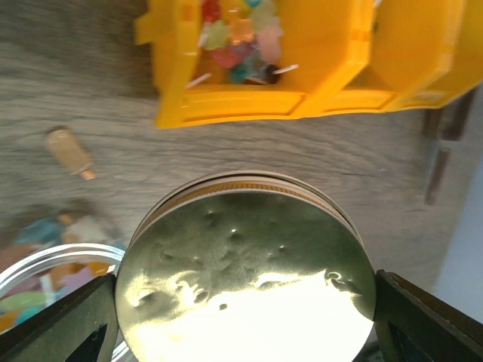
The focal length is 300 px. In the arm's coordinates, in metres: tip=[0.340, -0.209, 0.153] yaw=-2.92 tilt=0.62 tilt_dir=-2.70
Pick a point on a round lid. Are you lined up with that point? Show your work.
Round lid: at (245, 273)
Where the gripper would land, going straight down: (246, 291)
Gap right in the image ≈ -0.005 m
Gap up in the image ≈ 0.011 m
Image right, in the arm's axes = (cos(yaw), sin(yaw)) = (cos(-2.92), sin(-2.92)) = (-0.976, -0.220)
Image up, in the arm's axes = (-sin(yaw), cos(yaw)) = (0.220, -0.976)
Move = gap right · image right + gap up · image up = -0.005 · (-0.976, -0.220) + 0.011 · (0.220, -0.976) = (0.007, -0.010) m
Goal = tip + move = (0.340, -0.209) + (0.007, -0.010) = (0.347, -0.219) m
Distance to move = √(0.007² + (-0.010)²) = 0.012 m
Lined up (within 0.02 m)? 0.012 < 0.02, so yes
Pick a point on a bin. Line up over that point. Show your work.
Bin: at (326, 39)
Where the gripper would land, going straight down: (246, 291)
Gap right in the image ≈ 0.122 m
Gap up in the image ≈ 0.094 m
Image right, in the arm's axes = (cos(yaw), sin(yaw)) = (cos(-2.92), sin(-2.92)) = (-0.976, -0.220)
Image up, in the arm's axes = (-sin(yaw), cos(yaw)) = (0.220, -0.976)
Move = gap right · image right + gap up · image up = 0.122 · (-0.976, -0.220) + 0.094 · (0.220, -0.976) = (-0.098, -0.119) m
Goal = tip + move = (0.340, -0.209) + (-0.098, -0.119) = (0.242, -0.328) m
Distance to move = √((-0.098)² + (-0.119)²) = 0.154 m
Lined up already (within 0.02 m)? 0.154 ≥ 0.02, so no
